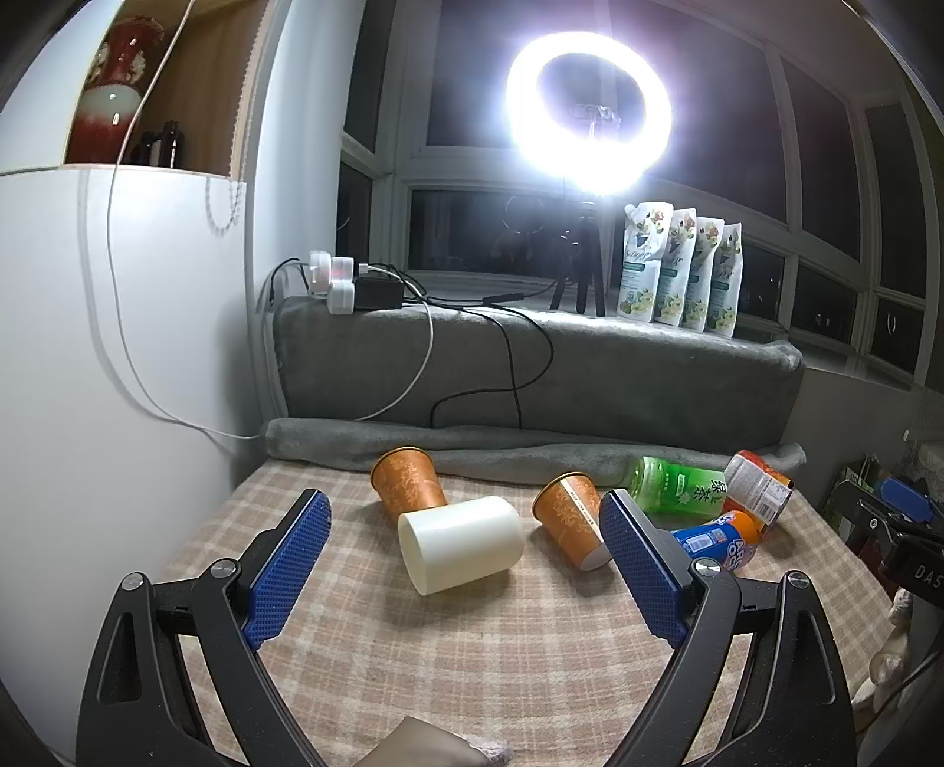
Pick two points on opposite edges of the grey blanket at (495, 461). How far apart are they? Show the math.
Real size ≈ 7.0 cm
Opposite edges: (494, 480), (499, 427)
Size in pixels = √((499 − 494)² + (480 − 427)²) = 53 px
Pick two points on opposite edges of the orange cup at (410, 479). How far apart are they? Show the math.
Real size ≈ 6.3 cm
Opposite edges: (377, 492), (435, 471)
Size in pixels = √((435 − 377)² + (492 − 471)²) = 62 px
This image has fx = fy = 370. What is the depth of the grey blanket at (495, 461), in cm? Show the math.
Depth = focal length × real size / size in pixels = 370 × 7.0 / 53 = 48.9 cm
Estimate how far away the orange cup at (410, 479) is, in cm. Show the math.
Depth = focal length × real size / size in pixels = 370 × 6.3 / 62 = 37.6 cm
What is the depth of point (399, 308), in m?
0.460
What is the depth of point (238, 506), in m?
0.354
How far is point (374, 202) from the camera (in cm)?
101.9
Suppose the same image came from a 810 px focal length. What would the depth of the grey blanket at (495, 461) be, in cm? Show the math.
Depth = focal length × real size / size in pixels = 810 × 7.0 / 53 = 107.0 cm
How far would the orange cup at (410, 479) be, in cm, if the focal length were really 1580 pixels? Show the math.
Depth = focal length × real size / size in pixels = 1580 × 6.3 / 62 = 160.5 cm
